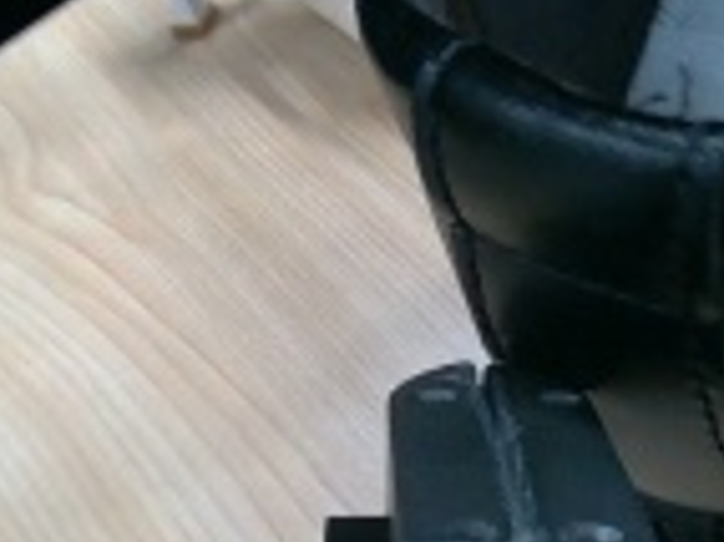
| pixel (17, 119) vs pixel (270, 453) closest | Pixel (270, 453) |
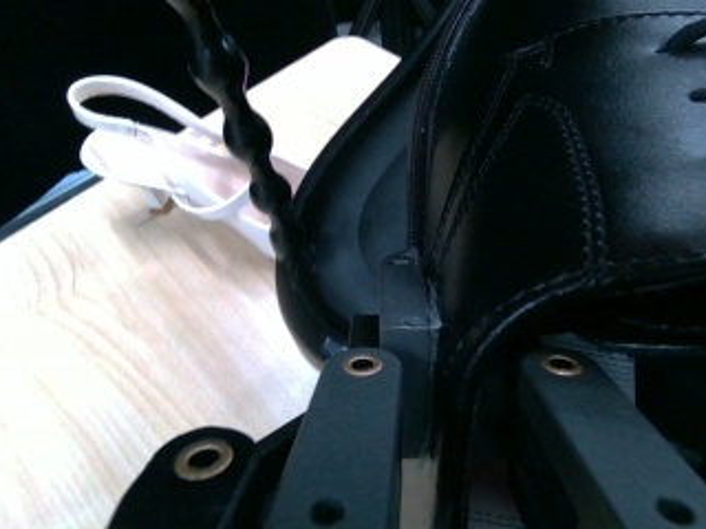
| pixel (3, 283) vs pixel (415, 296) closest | Pixel (415, 296) |
